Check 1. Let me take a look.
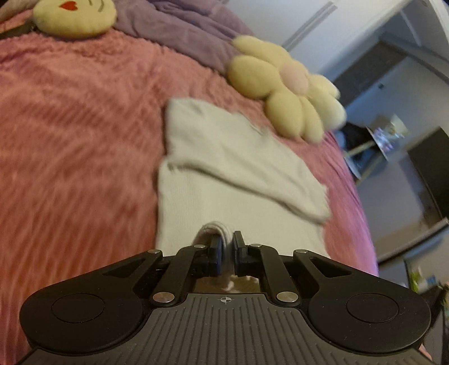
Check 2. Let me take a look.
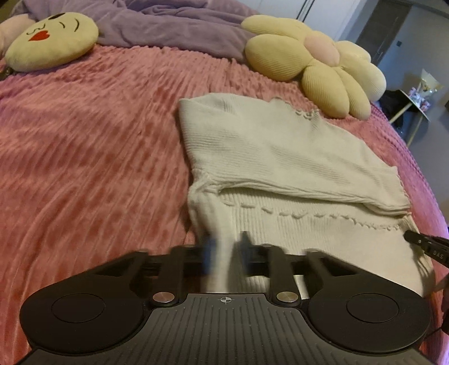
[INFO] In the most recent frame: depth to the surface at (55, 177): 0.16 m
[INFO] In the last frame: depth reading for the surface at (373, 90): 0.53 m
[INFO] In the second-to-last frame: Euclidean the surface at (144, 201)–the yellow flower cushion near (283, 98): 0.56 m
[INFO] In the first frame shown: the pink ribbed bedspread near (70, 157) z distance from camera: 0.21 m
